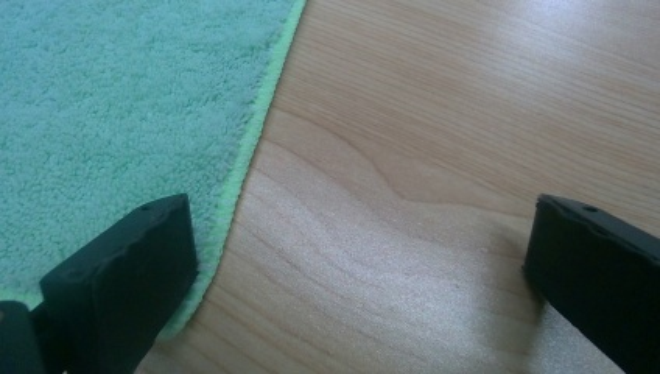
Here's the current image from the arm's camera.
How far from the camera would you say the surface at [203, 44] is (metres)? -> 0.137 m
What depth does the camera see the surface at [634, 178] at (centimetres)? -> 10.9 cm
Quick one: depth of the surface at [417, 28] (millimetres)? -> 140 mm
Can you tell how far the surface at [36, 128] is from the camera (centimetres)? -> 11.8 cm
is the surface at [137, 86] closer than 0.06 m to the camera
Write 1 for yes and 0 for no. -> 0
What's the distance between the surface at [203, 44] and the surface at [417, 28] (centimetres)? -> 8.9 cm
